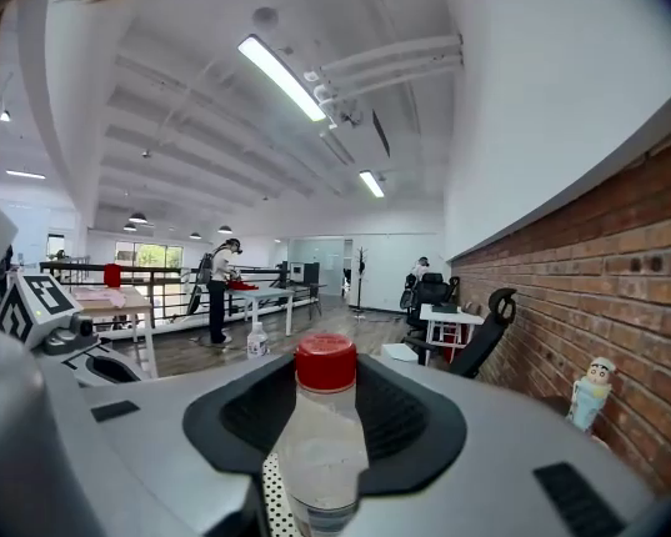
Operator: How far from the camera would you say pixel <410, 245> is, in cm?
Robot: Around 464.1 cm.
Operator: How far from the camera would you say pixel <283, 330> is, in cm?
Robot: Around 332.9 cm.
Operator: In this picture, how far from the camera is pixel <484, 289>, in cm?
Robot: Around 158.9 cm.
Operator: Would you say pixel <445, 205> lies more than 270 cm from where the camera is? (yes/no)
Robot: Yes
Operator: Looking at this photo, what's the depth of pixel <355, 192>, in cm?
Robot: I'd estimate 527.6 cm.
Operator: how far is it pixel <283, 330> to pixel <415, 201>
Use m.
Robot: Somewhere around 4.396 m.
